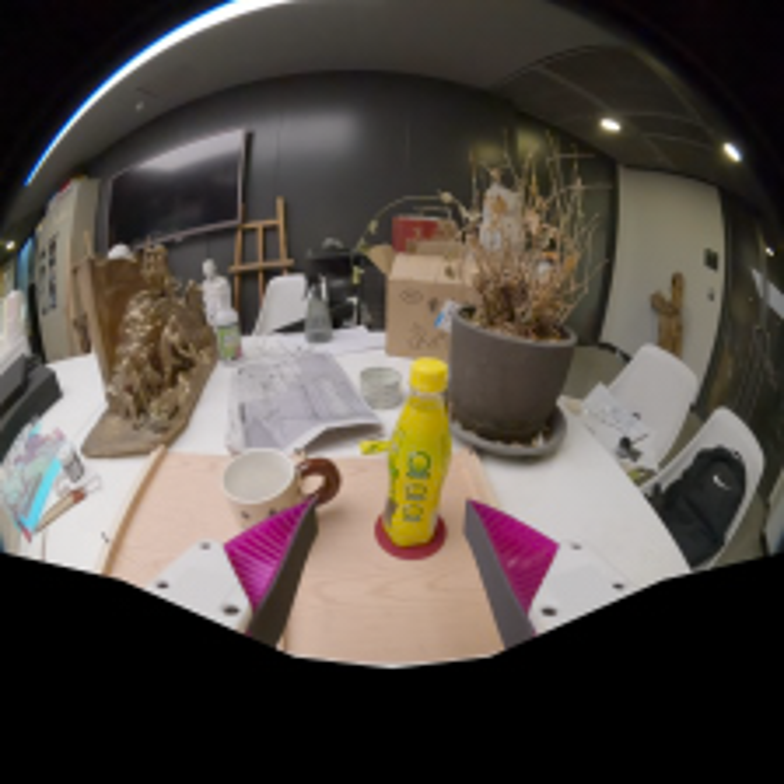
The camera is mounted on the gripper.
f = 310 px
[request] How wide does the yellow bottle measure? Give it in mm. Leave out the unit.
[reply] 54
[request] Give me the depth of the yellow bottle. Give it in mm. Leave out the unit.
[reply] 260
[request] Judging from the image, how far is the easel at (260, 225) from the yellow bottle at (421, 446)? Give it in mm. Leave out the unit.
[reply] 2366
